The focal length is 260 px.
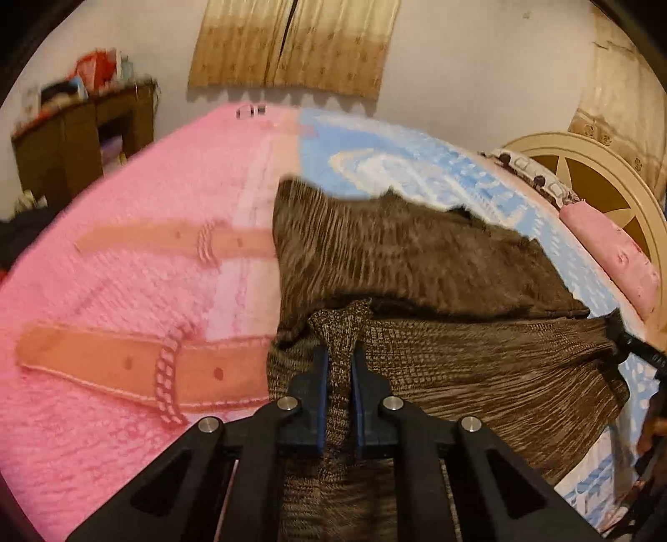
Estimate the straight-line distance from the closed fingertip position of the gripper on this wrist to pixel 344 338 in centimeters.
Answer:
1.0

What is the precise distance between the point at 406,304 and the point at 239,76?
2.04 m

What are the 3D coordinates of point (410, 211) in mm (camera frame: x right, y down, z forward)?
(86, -88, 280)

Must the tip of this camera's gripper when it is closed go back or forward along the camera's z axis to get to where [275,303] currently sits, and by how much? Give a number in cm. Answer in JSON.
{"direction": "forward", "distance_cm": 2.9}

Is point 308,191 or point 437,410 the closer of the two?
point 437,410

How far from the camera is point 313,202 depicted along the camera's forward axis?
227 mm

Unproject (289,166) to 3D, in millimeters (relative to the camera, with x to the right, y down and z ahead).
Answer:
(-64, -167, 322)

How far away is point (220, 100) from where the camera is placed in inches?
56.29

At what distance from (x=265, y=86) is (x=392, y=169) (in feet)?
5.80

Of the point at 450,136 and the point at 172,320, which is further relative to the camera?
the point at 450,136

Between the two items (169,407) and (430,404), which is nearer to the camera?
(169,407)

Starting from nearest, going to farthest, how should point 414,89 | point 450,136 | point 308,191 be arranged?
point 308,191 < point 414,89 < point 450,136

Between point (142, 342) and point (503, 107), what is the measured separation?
7.858 feet

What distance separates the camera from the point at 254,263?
180 millimetres

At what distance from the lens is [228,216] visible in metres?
0.21

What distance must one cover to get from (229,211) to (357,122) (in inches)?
33.48

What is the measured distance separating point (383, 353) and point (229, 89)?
7.055 feet

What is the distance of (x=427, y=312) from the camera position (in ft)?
0.56

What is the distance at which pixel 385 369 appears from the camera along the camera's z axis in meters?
0.13

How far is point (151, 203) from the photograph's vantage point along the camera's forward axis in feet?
0.66

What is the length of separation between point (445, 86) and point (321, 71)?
105.7cm

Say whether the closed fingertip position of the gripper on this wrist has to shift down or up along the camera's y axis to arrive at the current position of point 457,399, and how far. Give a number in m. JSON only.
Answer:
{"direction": "down", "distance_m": 0.031}

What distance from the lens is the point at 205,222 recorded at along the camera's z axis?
7.74 inches

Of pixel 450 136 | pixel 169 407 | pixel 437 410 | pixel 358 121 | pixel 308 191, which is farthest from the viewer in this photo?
pixel 450 136

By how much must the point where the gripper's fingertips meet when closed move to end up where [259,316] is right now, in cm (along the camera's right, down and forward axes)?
(-4.6, -1.7, 1.9)

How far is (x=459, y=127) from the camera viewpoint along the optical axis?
181.3 cm

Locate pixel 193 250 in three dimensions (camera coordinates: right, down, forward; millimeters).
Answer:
(-108, -28, 171)
